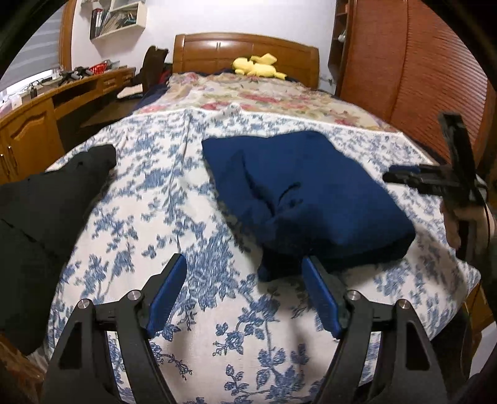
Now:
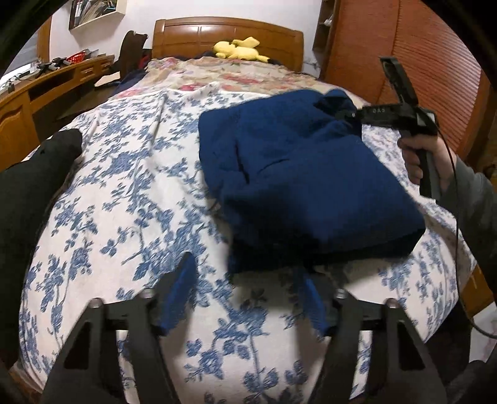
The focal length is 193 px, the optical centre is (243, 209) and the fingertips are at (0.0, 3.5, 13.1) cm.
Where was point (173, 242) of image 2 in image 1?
[206, 246]
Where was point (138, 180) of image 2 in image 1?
[173, 196]
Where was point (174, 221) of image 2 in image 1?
[207, 231]
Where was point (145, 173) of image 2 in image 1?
[179, 191]
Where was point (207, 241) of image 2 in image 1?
[233, 250]
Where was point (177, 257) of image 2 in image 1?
[209, 257]
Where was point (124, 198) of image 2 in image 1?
[160, 211]
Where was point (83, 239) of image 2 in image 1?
[126, 244]
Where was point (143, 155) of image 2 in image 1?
[176, 174]
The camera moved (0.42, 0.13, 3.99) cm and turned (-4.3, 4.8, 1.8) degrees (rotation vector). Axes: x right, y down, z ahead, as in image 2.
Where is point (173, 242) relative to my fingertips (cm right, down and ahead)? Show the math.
Match in image 1: (206, 246)
Lens distortion: too large to triangulate
Depth by eye ≈ 13.9 cm
Right of the camera ≈ -5.4 cm
Down from the camera ≈ 2.5 cm
Offset = (right, down, depth) - fingertips = (-5.4, 2.5, 13.9) - (0.0, 3.5, 13.1) = (-5.4, -1.0, 0.8) cm
If I closed now, would that point be between the fingertips? no
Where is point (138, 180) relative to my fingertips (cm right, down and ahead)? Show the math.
Match in image 1: (173, 196)
Lens distortion: too large to triangulate
Depth by eye ≈ 18.2 cm
Right of the camera ≈ -11.3 cm
Down from the camera ≈ -3.1 cm
Offset = (right, down, depth) - fingertips = (-11.3, -3.1, 18.2) - (0.0, 3.5, 13.1) = (-11.3, -6.6, 5.1) cm
If I closed now, would that point be between the fingertips? no
